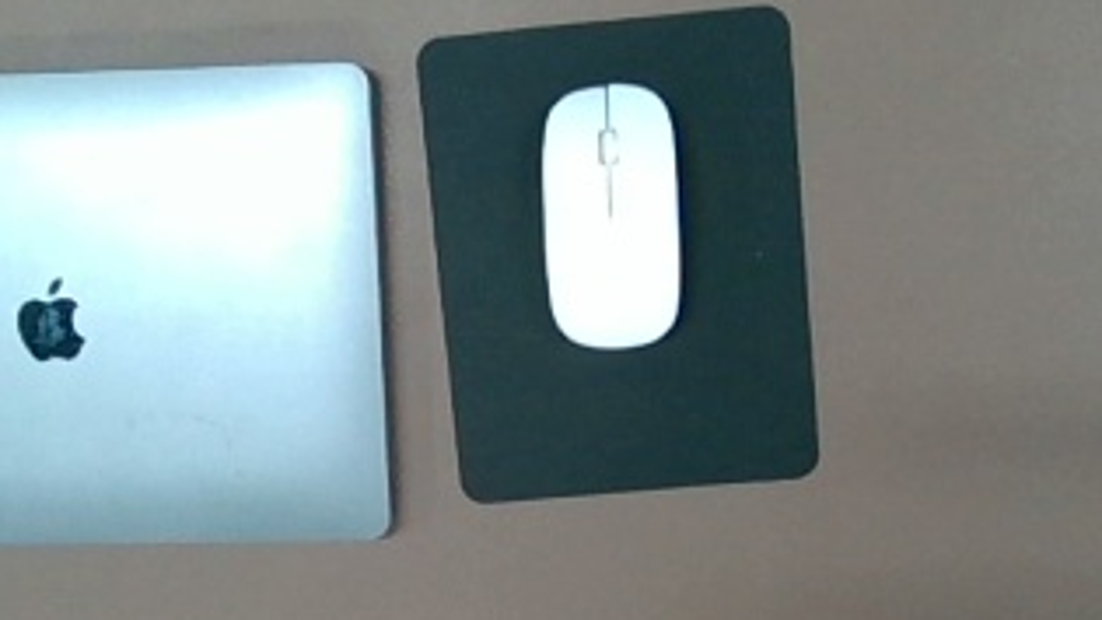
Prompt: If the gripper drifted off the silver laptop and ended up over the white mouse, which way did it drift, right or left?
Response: Right

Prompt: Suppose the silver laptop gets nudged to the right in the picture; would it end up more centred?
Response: Yes

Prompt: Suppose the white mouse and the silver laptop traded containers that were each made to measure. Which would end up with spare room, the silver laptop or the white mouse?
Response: The white mouse

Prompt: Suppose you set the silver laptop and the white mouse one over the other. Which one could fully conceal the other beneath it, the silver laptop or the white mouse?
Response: The silver laptop

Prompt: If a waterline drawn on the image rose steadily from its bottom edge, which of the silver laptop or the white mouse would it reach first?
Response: The silver laptop

